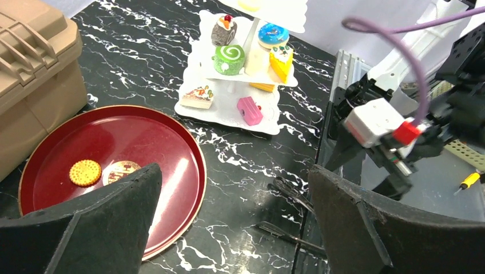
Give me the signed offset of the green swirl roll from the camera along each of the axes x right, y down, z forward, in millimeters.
(-15, -152, 457)
